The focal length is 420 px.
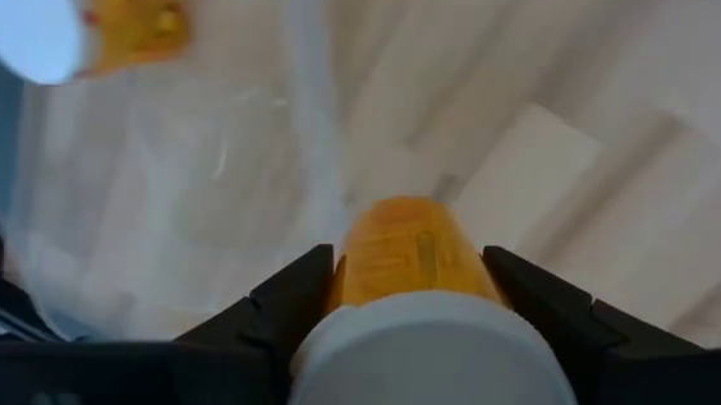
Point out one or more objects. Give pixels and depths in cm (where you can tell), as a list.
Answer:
- amber bottle [410,254]: 7.9 cm
- clear bin [156,194]

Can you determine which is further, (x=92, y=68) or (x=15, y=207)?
(x=15, y=207)

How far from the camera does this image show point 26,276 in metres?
0.308

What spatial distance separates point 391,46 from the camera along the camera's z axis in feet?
0.629

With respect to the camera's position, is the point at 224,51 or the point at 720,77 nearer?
the point at 720,77

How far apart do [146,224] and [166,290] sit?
50 millimetres

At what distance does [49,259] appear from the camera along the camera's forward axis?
11.68 inches

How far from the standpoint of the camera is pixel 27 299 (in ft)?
1.041

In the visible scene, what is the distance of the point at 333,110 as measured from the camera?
0.210 meters

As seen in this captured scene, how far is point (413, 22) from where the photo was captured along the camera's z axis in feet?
0.609

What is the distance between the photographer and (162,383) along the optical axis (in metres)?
0.036

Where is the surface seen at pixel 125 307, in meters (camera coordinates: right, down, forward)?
(-0.167, 0.075, 0.299)

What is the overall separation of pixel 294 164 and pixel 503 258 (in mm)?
152

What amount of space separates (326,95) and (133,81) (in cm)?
11.0

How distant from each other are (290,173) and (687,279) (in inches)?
8.41

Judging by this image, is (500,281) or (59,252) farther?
(59,252)

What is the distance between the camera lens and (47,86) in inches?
9.47

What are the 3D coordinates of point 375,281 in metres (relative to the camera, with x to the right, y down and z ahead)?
(0.003, 0.014, 0.071)
